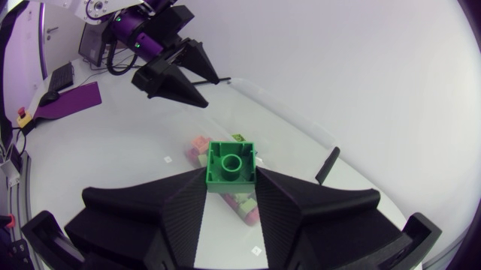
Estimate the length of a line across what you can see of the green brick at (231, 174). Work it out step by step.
Physical size ≈ 3.5 cm
Edges: (231, 142), (231, 193)
Size in the image = 193 - 142 = 51 px
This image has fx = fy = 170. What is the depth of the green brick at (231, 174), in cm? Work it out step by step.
Depth = focal length * physical size / size in the image = 170 * 3.5 / 51 = 11.7 cm
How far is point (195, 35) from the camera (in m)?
0.882
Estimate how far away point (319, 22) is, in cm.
44.2
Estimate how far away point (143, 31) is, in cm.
18.8
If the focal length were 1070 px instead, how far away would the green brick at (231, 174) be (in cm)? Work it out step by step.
Depth = focal length * physical size / size in the image = 1070 * 3.5 / 51 = 73.4 cm
